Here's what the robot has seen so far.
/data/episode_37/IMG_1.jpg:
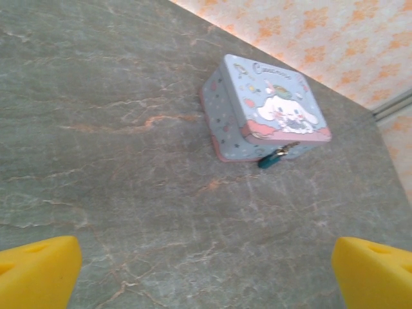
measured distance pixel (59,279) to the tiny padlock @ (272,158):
322 millimetres.
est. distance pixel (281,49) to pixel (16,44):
509 millimetres.
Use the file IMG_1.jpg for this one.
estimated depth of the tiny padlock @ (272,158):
366 millimetres.
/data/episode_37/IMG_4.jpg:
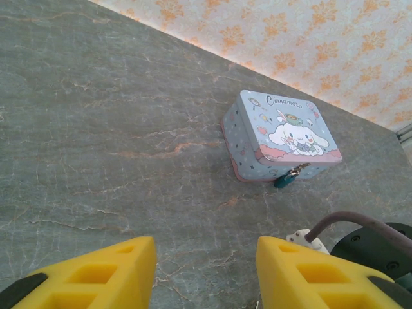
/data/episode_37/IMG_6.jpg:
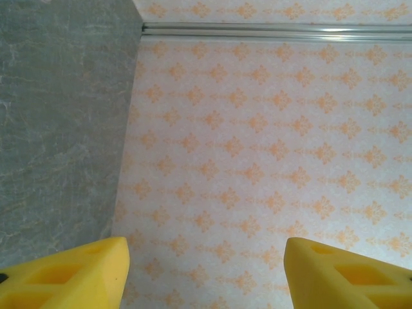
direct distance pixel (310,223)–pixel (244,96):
389 millimetres.
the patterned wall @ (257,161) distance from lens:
694 millimetres.
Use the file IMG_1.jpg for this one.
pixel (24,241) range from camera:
204 millimetres.
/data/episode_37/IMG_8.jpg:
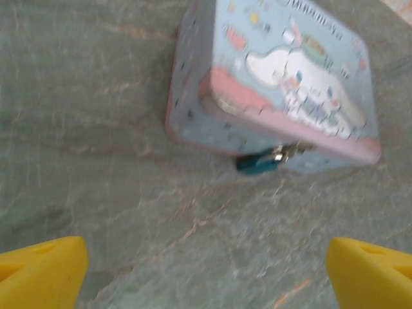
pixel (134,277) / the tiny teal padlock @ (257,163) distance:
126 millimetres.
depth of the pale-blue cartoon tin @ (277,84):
165 millimetres.
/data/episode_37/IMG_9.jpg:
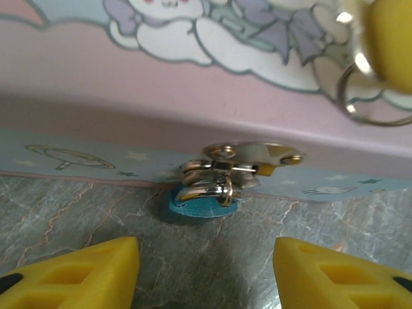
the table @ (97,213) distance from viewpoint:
99 millimetres.
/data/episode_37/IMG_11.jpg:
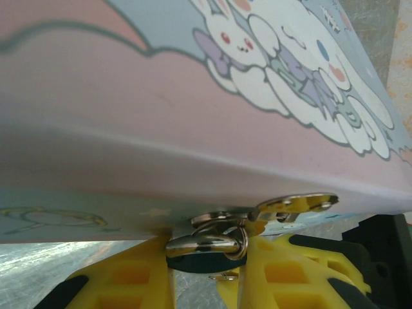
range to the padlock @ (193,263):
75 millimetres.
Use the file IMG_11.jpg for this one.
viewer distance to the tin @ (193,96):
47 millimetres.
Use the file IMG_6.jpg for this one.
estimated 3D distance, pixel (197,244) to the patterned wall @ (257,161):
280 millimetres.
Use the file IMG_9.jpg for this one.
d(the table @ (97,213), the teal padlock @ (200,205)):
44 millimetres.
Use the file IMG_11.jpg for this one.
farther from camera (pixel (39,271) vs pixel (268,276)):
Pixel (39,271).
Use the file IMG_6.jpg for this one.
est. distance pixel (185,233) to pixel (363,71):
662 millimetres.
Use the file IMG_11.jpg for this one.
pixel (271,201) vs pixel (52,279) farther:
Pixel (52,279).
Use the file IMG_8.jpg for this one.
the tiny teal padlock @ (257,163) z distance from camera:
212 millimetres.
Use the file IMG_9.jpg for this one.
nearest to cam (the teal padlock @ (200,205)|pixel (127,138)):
Pixel (127,138).
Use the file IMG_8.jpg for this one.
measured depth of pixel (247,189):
229 millimetres.
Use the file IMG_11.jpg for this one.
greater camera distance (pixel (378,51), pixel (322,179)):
Pixel (378,51).
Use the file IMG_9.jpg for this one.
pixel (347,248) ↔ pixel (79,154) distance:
130 millimetres.
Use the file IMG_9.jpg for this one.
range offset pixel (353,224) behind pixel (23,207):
39 millimetres.
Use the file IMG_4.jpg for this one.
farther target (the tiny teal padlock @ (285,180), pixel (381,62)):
Pixel (381,62).
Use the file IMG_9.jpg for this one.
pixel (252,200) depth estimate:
120 millimetres.
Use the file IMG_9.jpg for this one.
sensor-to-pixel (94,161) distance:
69 millimetres.
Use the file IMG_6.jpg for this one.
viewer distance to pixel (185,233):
688 millimetres.
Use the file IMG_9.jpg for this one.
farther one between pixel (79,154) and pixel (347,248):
Pixel (347,248).
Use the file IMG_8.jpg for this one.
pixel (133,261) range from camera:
167 millimetres.
